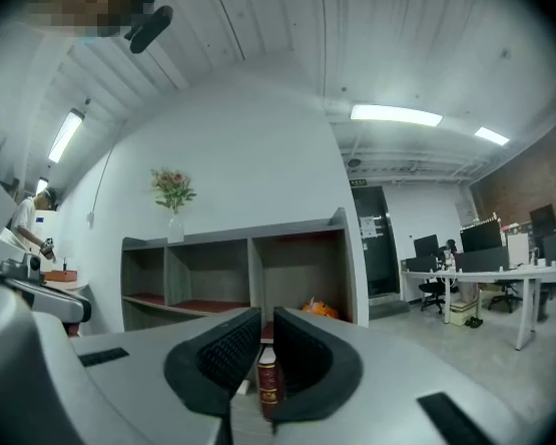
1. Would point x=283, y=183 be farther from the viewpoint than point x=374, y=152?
no
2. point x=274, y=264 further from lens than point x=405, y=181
no
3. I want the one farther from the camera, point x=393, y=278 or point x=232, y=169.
point x=393, y=278
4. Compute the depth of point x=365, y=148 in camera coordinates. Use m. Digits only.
2.14
